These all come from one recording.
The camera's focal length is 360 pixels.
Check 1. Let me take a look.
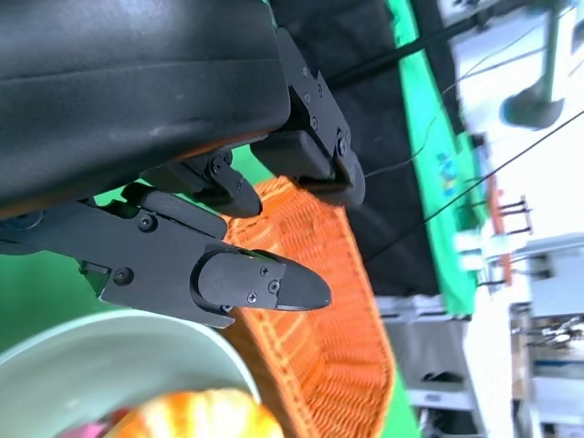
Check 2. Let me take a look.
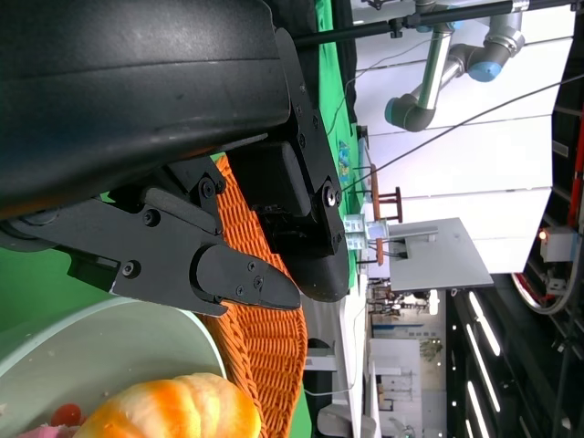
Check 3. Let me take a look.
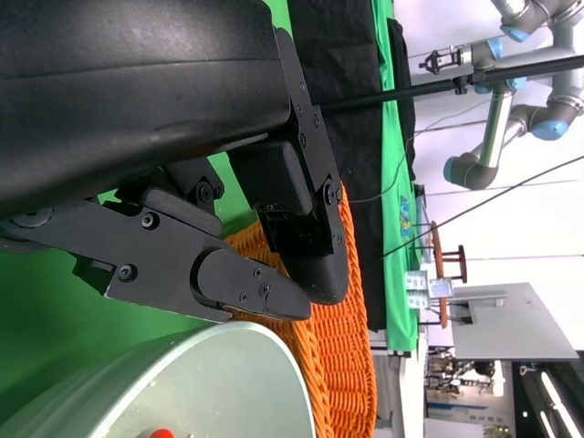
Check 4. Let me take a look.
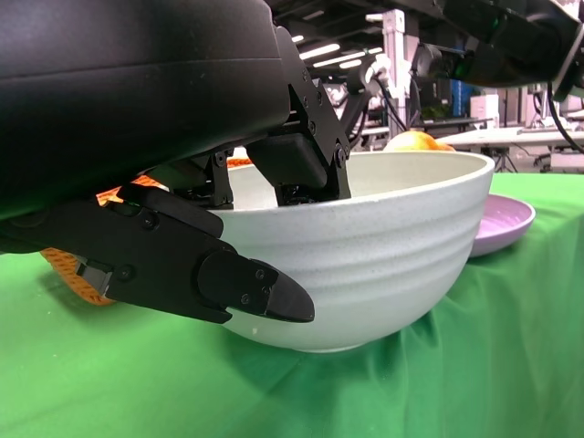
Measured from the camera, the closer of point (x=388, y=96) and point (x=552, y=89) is point (x=552, y=89).
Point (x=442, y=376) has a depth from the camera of nineteen centimetres.
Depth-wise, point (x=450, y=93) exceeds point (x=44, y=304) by three hundred two centimetres.
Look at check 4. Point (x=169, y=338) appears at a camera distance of twenty-three centimetres.
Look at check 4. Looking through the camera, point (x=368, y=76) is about two hundred sixteen centimetres away.
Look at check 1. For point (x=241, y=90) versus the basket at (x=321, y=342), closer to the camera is point (x=241, y=90).
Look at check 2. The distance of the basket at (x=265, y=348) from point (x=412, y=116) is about one hundred twenty-three centimetres.
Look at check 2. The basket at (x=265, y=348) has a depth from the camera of forty-six centimetres.
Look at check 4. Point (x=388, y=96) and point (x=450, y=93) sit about one hundred nine centimetres from each other.
